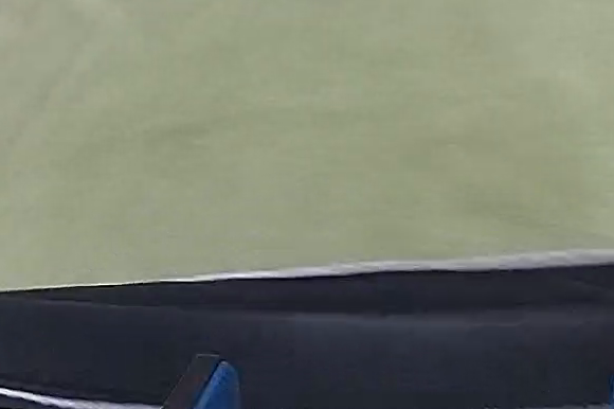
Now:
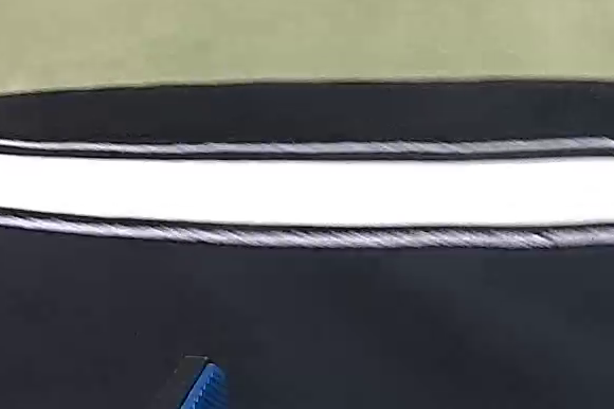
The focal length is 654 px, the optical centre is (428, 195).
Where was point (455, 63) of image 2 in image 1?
[147, 235]
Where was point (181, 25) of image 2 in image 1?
out of view
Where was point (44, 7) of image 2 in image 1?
out of view
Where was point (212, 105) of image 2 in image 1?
out of view
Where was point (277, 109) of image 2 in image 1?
out of view
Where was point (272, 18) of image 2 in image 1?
[28, 174]
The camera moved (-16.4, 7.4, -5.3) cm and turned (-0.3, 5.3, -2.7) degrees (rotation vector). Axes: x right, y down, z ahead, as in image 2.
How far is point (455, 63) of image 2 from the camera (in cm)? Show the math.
In image 1: (147, 235)
Lens distortion: too large to triangulate
Depth ≈ 31.2 cm
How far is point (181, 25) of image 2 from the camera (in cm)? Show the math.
In image 1: out of view, so can't triangulate
Depth ≈ 34.7 cm
